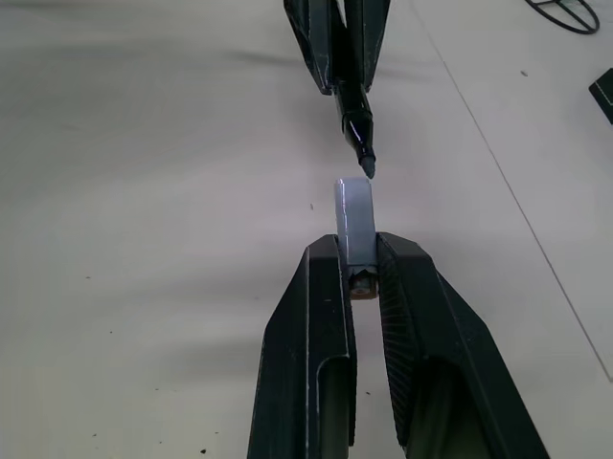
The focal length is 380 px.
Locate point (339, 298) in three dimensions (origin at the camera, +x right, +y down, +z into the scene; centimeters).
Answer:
(0.7, 1.3, 7.0)

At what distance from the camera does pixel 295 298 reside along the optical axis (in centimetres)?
7.1

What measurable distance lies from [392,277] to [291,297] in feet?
0.070

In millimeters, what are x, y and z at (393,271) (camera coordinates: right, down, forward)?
(19, 8, 77)

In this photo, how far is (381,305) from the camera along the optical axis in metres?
0.087

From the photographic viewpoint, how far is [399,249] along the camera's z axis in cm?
8.3

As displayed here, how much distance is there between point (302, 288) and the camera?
7.3 cm

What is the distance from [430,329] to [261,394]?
0.097 feet

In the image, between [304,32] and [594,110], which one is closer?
[304,32]

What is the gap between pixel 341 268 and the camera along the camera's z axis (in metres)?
0.082

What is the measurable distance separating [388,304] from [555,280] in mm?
213

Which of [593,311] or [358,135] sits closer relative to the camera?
[358,135]

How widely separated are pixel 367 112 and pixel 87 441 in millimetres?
152

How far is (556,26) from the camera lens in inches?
16.29

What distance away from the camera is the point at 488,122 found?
29.1 centimetres

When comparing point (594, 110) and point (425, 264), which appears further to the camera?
point (594, 110)

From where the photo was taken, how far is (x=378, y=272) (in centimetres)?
9.2

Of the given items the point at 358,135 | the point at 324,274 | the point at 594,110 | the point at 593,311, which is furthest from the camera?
the point at 594,110

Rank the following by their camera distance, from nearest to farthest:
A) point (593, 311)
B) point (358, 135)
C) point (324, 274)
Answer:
point (324, 274)
point (358, 135)
point (593, 311)

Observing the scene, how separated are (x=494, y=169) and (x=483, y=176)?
0.016 metres

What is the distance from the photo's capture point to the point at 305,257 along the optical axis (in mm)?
83

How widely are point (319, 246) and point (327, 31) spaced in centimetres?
8.6

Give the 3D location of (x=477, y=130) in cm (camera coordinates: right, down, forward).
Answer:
(13.4, -7.5, 28.6)
